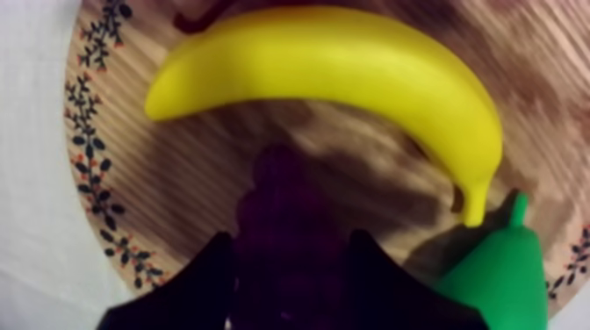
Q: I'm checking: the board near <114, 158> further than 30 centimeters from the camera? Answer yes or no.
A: no
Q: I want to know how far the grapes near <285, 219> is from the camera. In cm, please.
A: 11.5 centimeters
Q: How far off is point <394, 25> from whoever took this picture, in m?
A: 0.096 meters
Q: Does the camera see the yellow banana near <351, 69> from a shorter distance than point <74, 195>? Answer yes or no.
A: yes
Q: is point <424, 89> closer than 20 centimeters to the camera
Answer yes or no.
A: yes
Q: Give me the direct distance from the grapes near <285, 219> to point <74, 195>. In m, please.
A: 0.127 meters
